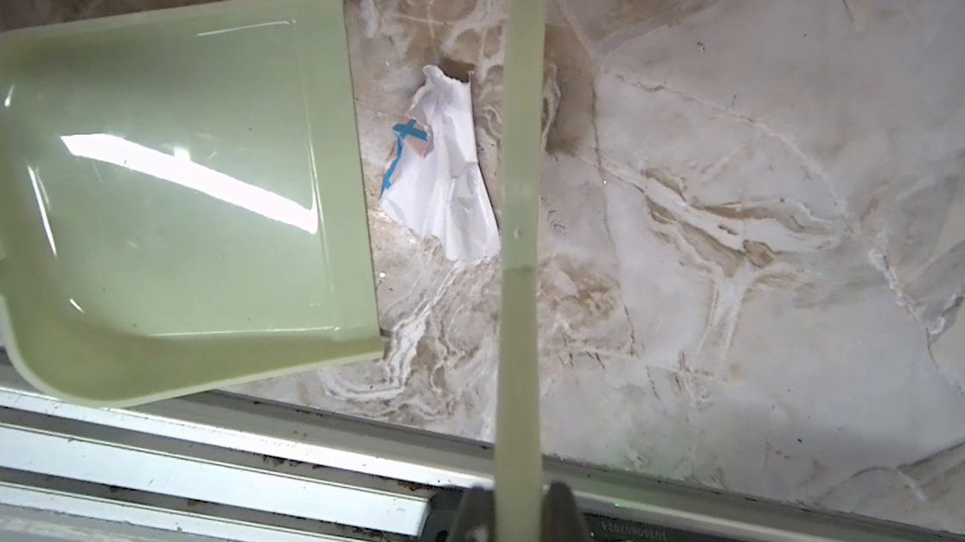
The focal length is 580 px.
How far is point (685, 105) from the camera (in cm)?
21.7
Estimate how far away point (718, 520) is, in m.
0.284
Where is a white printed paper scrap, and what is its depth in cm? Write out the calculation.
Position in the image: (443, 164)
Endpoints: (414, 92), (447, 258)
Size in the image = √((447 − 414)² + (258 − 92)²) = 169 px
True size ≈ 6.2 cm
Depth = focal length × true size / size in the image = 580 × 6.2 / 169 = 21.3 cm
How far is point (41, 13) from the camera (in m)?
0.190
